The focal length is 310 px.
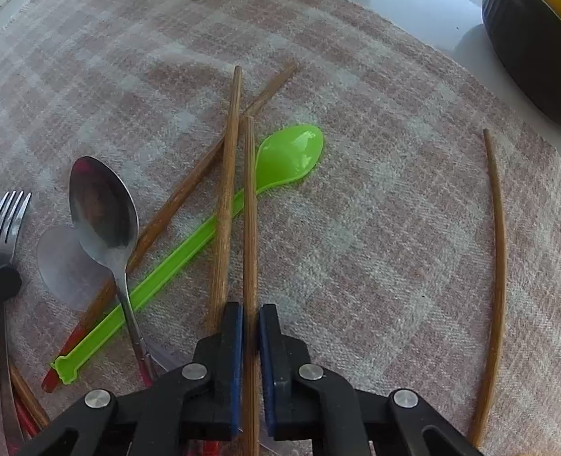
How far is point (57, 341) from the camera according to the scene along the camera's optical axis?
12.1 cm

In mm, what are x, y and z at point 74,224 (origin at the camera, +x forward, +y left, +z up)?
(112, 88, 2)

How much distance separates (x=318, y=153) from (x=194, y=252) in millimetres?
72

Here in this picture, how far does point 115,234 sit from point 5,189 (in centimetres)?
11.5

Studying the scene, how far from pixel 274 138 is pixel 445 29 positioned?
171 mm

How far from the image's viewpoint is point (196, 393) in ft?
0.233

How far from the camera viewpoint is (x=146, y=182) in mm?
140

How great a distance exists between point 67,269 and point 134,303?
0.048 meters

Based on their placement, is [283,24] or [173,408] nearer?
[173,408]

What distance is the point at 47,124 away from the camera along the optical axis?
0.498ft

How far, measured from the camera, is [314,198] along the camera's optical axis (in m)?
0.138

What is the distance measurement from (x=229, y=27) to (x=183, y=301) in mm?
164

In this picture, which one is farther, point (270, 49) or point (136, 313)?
point (270, 49)

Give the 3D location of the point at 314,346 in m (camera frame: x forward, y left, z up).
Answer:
(0.123, -0.015, -0.049)

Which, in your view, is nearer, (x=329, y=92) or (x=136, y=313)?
(x=136, y=313)

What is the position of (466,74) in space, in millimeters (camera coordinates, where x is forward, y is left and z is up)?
(158, -124, 98)

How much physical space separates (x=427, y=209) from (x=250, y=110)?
0.099 metres

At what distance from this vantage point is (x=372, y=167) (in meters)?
0.142

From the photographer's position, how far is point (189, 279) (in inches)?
5.09

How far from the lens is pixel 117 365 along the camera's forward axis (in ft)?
0.391

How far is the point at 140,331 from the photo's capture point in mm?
123
